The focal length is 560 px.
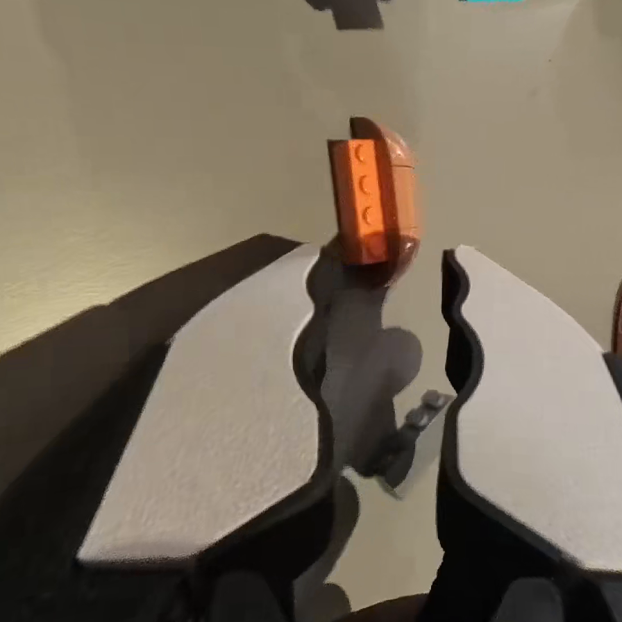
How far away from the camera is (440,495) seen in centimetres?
7.9

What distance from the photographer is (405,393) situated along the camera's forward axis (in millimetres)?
164

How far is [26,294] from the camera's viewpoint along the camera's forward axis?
0.120 m

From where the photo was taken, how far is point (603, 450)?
73 millimetres

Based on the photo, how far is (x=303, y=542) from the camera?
7.6 centimetres

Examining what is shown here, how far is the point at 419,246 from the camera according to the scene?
0.502ft
